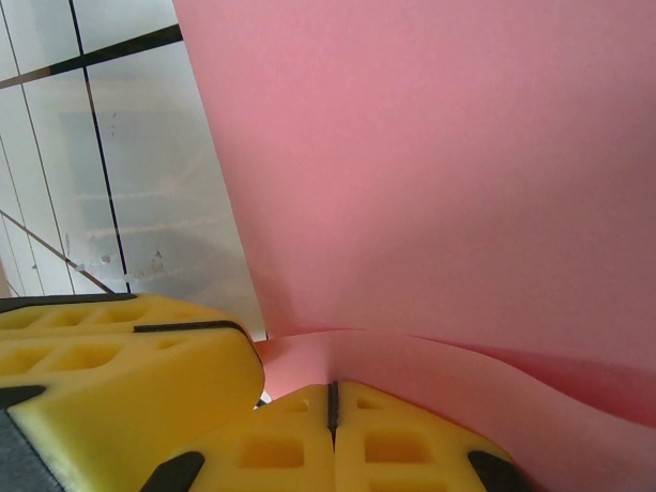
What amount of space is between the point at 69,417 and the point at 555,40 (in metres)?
0.083

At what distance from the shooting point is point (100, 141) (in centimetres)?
16.1

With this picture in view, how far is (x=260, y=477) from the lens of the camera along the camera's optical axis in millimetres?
57

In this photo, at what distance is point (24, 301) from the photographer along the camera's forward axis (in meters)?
0.104

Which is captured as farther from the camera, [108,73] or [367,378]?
[108,73]

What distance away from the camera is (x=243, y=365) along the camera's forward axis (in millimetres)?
85

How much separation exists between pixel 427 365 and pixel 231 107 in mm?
69

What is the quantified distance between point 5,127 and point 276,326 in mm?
279

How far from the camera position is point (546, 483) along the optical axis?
0.196 feet

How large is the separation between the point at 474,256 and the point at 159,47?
0.325ft

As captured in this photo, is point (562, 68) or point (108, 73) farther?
point (108, 73)

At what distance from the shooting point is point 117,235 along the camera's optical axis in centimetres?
17.4

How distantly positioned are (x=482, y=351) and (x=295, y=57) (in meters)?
0.061

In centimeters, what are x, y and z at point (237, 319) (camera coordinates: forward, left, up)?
(9.3, 2.0, -1.6)

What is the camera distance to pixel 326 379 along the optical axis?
9.3 cm

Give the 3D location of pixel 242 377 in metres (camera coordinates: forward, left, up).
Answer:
(0.085, 0.017, -0.026)

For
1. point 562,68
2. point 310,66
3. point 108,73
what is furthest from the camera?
point 108,73

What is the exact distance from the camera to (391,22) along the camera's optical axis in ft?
0.207

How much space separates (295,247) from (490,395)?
47mm

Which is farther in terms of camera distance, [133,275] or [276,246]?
[133,275]

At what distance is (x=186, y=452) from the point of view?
6.3 cm

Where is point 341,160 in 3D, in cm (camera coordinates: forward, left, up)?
(7.6, -0.2, 1.5)

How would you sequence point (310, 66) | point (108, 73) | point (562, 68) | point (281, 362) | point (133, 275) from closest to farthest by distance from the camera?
point (562, 68) < point (310, 66) < point (281, 362) < point (108, 73) < point (133, 275)
